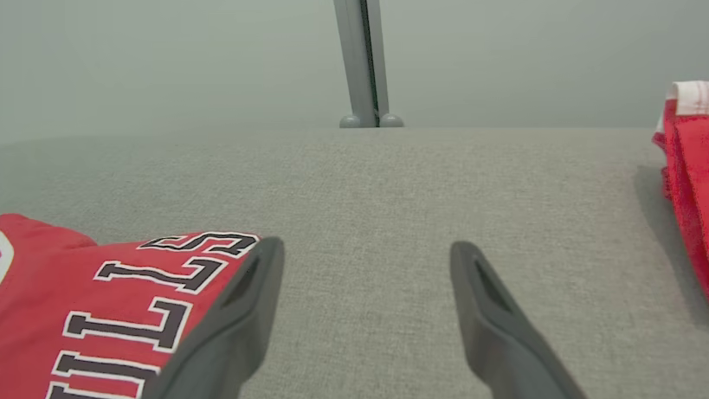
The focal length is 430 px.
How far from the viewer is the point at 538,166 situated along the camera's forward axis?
32.3 cm

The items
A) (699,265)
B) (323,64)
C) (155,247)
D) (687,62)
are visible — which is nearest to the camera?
(699,265)

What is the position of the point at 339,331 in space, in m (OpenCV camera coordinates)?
(-0.008, 0.069, 0.219)

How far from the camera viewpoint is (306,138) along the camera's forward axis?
17.08 inches

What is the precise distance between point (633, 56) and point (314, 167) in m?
0.481

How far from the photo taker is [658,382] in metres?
0.173

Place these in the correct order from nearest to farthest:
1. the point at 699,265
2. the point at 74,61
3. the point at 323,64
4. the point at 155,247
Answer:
the point at 699,265 → the point at 155,247 → the point at 323,64 → the point at 74,61

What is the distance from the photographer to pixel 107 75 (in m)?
0.826

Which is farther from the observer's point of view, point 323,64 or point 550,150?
point 323,64

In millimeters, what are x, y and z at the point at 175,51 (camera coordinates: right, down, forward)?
(-308, -253, 754)

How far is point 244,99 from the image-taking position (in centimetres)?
77.4

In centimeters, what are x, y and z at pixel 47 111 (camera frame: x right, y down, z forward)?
(-65.7, -18.8, 93.0)

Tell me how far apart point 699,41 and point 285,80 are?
59.2 centimetres

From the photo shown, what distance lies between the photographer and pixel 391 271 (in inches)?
9.73

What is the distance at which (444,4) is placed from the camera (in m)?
0.595

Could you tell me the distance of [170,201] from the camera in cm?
35.0

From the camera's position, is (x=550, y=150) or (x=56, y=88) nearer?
(x=550, y=150)

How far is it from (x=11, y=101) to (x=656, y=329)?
1.194 meters

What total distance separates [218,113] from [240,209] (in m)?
0.540

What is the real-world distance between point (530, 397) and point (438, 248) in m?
0.194

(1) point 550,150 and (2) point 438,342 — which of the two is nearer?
(2) point 438,342

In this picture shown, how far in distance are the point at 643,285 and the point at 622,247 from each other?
0.095 ft

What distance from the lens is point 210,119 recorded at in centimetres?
82.2
